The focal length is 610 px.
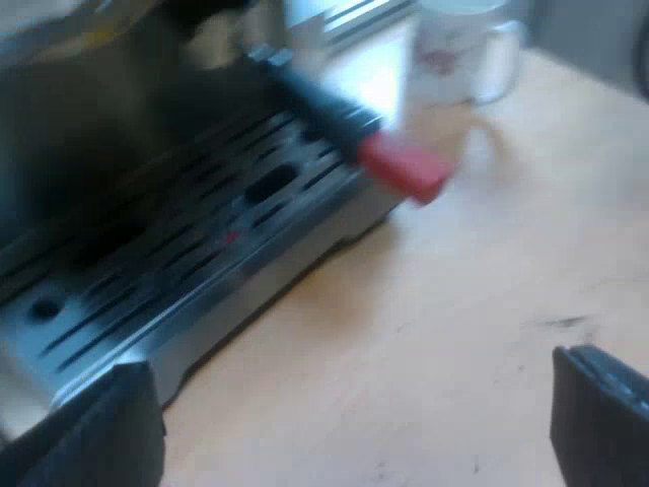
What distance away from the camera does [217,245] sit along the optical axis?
40.1cm

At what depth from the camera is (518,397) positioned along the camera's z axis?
15.80 inches

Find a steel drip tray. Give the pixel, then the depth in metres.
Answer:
[204,264], 0.392 metres

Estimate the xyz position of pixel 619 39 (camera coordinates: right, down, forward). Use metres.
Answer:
(0.569, -0.438, 1.233)

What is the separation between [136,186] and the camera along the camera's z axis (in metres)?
0.432

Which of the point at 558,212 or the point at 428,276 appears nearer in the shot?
the point at 428,276

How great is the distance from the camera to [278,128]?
1.600 ft

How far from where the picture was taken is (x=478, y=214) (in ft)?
1.687

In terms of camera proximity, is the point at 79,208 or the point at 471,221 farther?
the point at 471,221

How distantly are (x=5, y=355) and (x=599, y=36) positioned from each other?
126.4 cm

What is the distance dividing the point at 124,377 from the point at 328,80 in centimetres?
56.9

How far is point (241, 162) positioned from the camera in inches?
18.03

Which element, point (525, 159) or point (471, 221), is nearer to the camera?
point (471, 221)

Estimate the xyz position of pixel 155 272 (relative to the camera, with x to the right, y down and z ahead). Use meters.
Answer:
(-0.110, 0.008, 0.383)

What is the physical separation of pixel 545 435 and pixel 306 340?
0.163 m

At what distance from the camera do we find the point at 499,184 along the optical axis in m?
0.541

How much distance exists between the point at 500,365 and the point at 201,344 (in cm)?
19.8

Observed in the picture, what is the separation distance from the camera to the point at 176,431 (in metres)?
0.374
